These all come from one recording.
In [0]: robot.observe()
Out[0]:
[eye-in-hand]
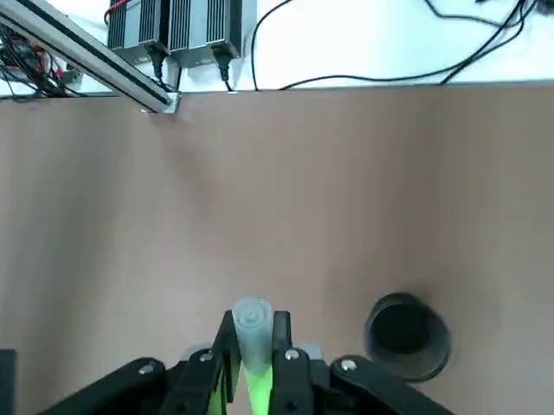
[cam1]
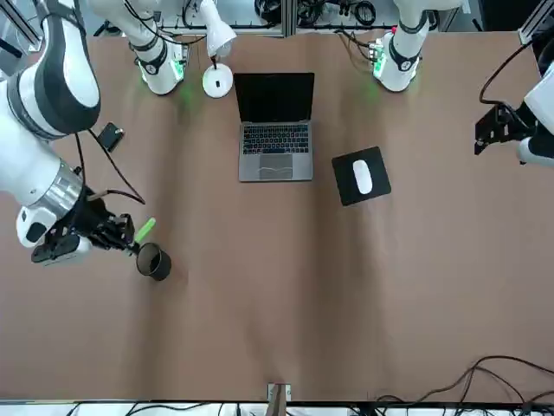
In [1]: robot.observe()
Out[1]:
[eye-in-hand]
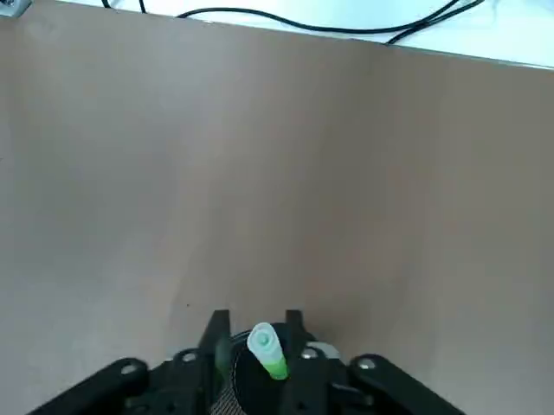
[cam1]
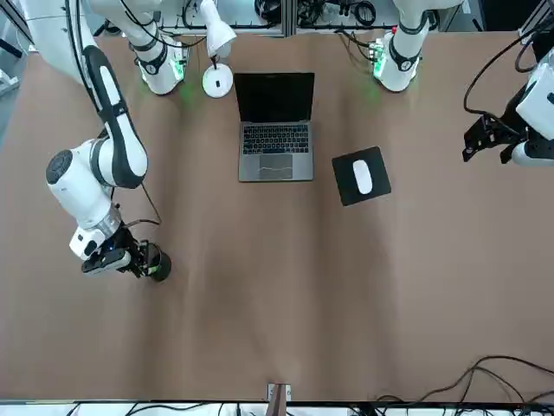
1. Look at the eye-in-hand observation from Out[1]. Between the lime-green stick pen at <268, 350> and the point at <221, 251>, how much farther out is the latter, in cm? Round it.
around 16 cm
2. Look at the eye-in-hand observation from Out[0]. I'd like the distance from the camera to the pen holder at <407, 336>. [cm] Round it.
around 44 cm
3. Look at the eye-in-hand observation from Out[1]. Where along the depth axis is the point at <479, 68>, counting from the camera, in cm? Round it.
around 34 cm
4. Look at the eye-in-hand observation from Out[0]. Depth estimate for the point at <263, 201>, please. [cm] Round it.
around 55 cm
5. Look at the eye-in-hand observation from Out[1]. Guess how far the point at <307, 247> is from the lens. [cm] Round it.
around 31 cm
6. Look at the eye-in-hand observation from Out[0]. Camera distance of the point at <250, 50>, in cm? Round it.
around 60 cm
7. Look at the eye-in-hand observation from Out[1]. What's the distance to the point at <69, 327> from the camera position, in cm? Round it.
around 30 cm
